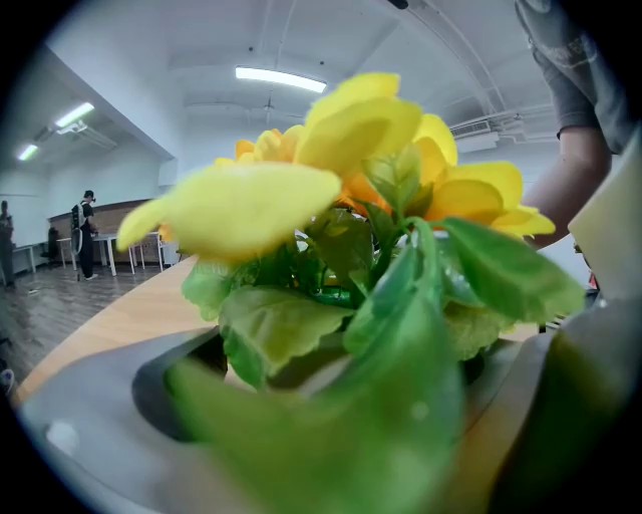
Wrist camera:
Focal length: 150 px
In this image, the depth of pixel (227, 137) is roughly 2.24m.
Pixel (227, 137) and pixel (236, 140) sit about 0.20m from each other.
The photo places pixel (236, 140) at a depth of 2.33m.
